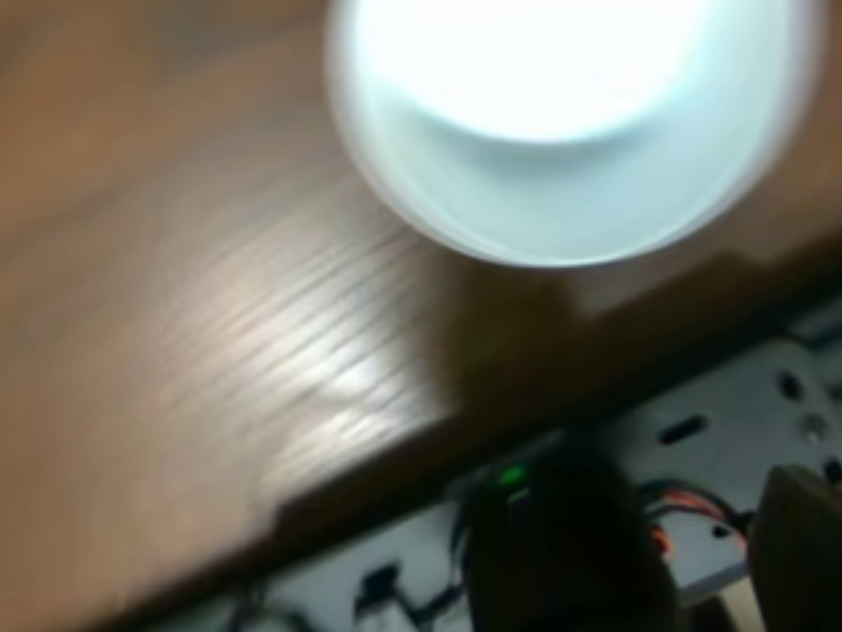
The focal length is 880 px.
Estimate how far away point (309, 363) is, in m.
0.305
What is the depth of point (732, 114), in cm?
27.4
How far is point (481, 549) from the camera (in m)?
0.290
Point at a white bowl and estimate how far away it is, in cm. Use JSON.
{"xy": [576, 25], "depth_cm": 27.0}
